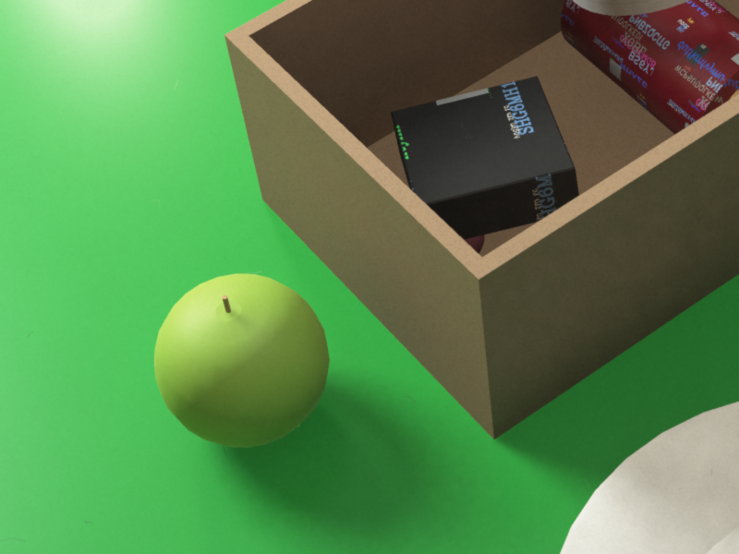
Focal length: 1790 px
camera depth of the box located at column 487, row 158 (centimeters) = 85.8
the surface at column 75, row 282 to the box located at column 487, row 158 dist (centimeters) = 23.1
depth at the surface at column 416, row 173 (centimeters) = 86.0
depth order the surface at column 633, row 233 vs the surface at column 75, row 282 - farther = surface at column 75, row 282
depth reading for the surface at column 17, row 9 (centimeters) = 107.5
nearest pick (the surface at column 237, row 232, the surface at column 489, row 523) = surface at column 489, row 523
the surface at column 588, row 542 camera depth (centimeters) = 78.5
